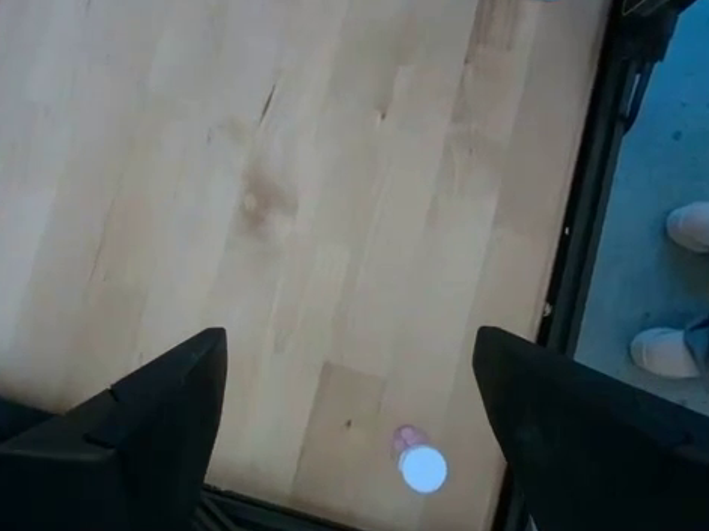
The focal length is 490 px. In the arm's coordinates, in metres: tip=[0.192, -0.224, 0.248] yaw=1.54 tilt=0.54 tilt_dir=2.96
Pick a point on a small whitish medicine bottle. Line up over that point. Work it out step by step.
Small whitish medicine bottle: pixel (422, 464)
Spot straight below the gripper: (284, 356)
Offset right in the image: about 0.079 m
Offset up in the image: about -0.065 m
Image right, in the arm's axes = (cos(yaw), sin(yaw)) = (cos(1.54), sin(1.54)) = (0.031, 1.000)
Image up, in the arm's axes = (-sin(yaw), cos(yaw)) = (-1.000, 0.031)
Move = offset right * image right + offset up * image up = 0.079 * (0.031, 1.000) + (-0.065) * (-1.000, 0.031) = (0.067, 0.077) m
New position = tip + move = (0.192, -0.224) + (0.067, 0.077) = (0.259, -0.147) m
Length of the move = sqrt(0.067^2 + 0.077^2) = 0.102 m
Lined up before the move (within 0.02 m)? 0.102 >= 0.02, so no
